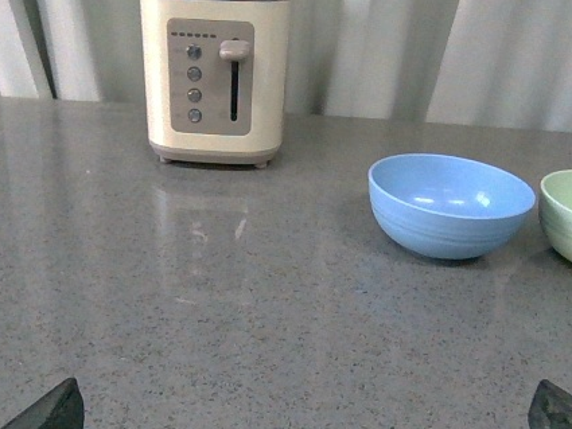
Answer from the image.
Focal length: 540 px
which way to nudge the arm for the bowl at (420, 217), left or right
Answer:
right
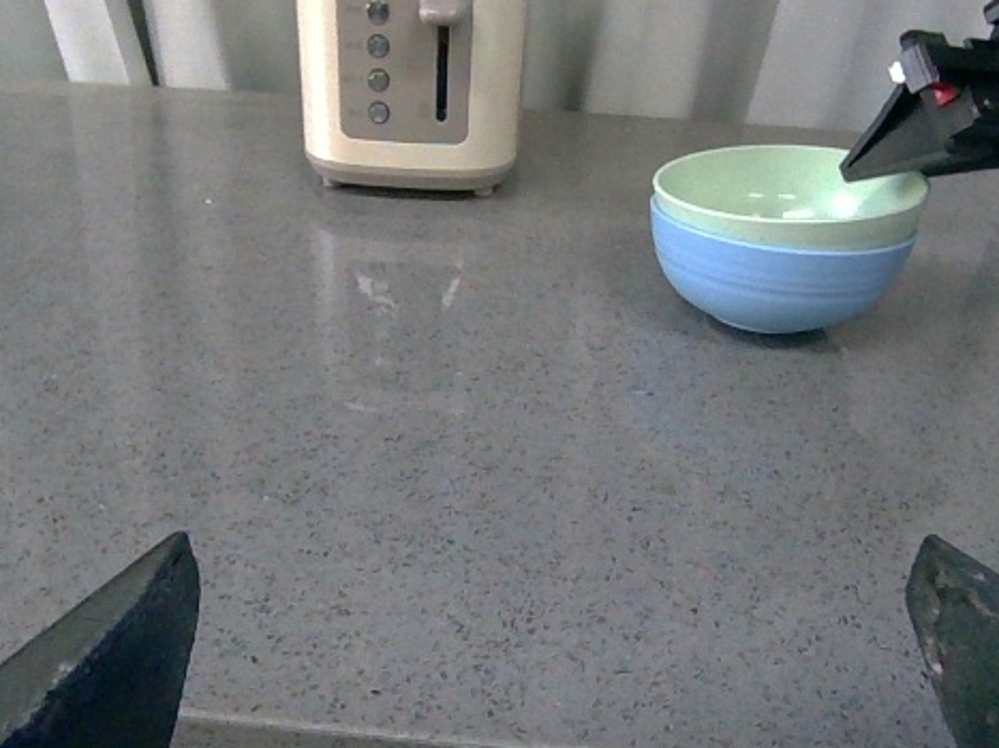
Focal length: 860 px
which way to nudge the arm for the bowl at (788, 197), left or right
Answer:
right
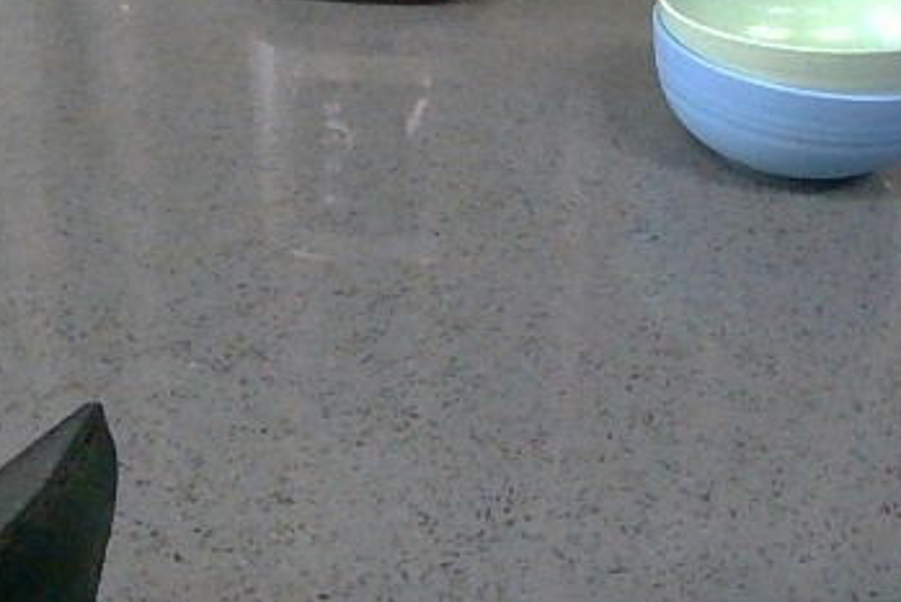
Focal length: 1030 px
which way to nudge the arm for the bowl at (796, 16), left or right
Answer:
right
